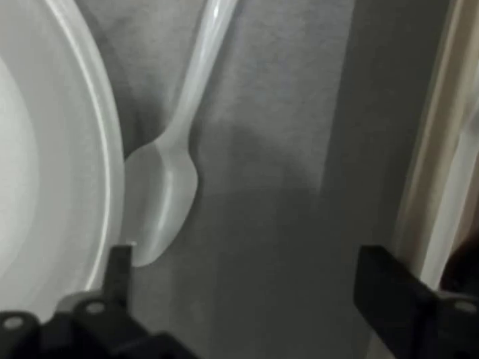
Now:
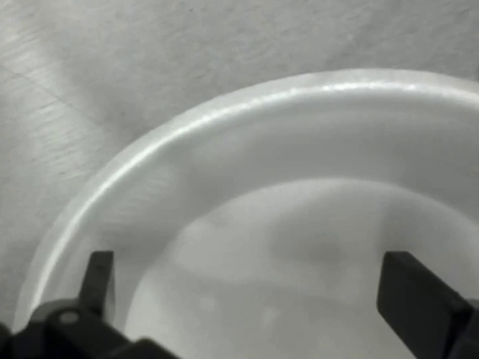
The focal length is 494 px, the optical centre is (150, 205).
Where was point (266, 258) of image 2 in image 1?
out of view
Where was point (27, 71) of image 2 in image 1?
out of view
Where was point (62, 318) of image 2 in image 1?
on the gripper
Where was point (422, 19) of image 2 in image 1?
out of view
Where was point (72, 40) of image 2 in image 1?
out of view
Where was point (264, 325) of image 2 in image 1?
out of view
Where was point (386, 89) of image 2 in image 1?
out of view
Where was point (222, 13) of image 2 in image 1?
out of view
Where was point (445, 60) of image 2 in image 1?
out of view
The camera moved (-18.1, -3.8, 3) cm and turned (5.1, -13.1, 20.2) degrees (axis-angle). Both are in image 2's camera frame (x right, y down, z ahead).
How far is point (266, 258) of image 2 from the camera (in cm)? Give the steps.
In image 1: out of view, so can't triangulate
Depth ≈ 18.1 cm
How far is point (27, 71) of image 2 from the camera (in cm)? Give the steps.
In image 1: out of view, so can't triangulate
Depth ≈ 17.4 cm
